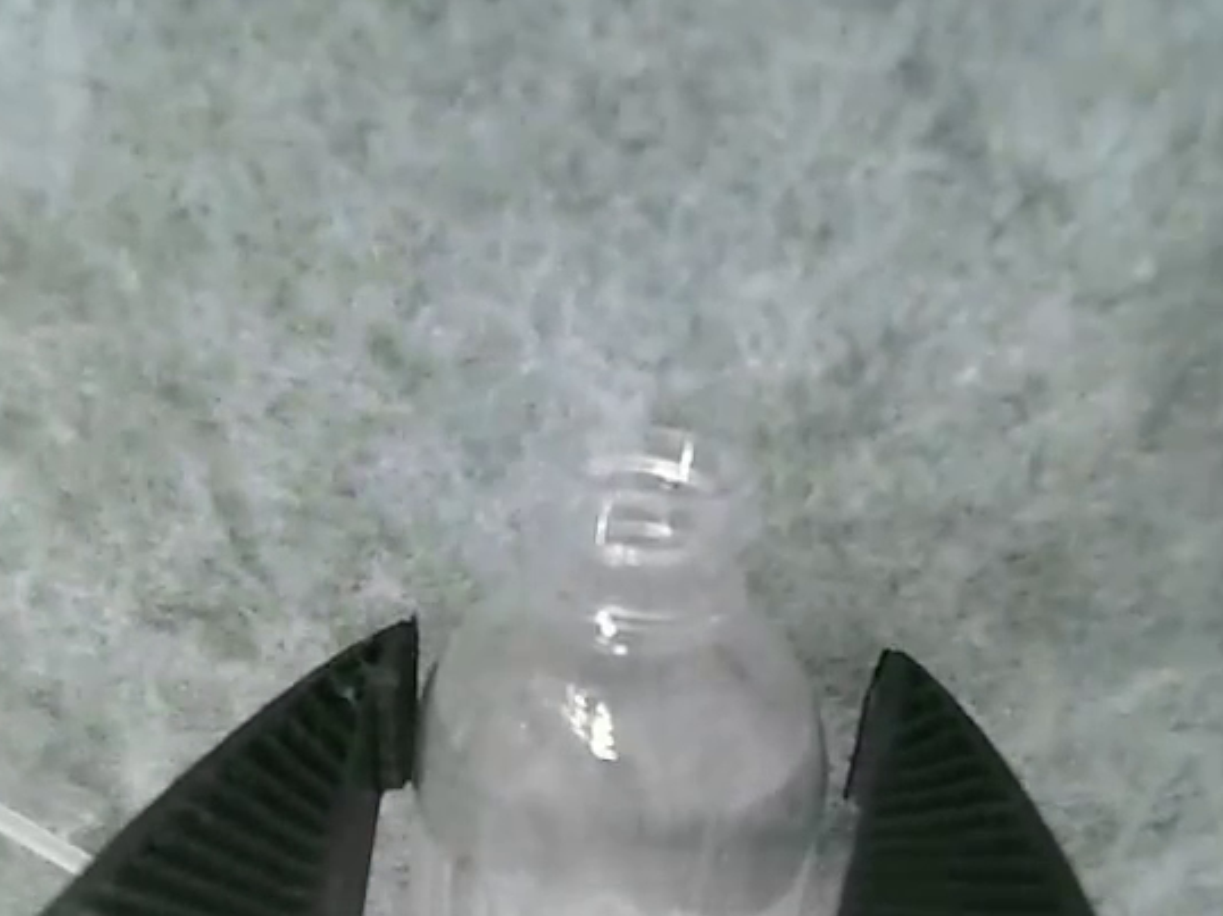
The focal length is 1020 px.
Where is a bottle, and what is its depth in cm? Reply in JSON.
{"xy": [619, 769], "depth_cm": 11.7}
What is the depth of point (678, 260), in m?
0.107
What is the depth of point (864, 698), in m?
0.125
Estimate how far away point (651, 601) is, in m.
0.116
